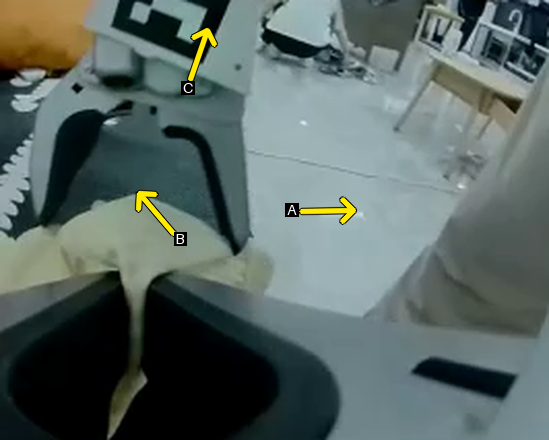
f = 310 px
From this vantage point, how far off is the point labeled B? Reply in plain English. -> Its depth is about 0.345 m.
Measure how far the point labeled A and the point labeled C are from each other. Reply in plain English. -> Estimated: 1.123 m.
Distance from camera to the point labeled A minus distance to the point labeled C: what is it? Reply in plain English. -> My estimate is 1.079 m.
